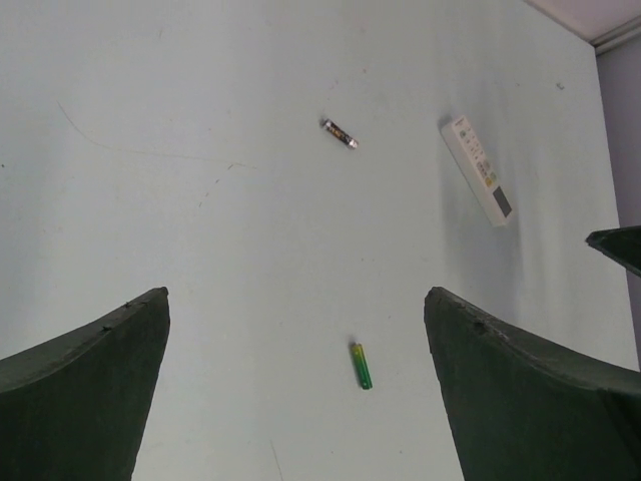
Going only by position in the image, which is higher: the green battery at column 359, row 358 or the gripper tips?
the gripper tips

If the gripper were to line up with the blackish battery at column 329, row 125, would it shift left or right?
right

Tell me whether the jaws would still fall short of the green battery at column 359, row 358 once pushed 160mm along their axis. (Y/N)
N

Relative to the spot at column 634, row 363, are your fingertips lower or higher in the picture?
higher

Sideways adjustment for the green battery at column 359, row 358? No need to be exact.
57mm to the right

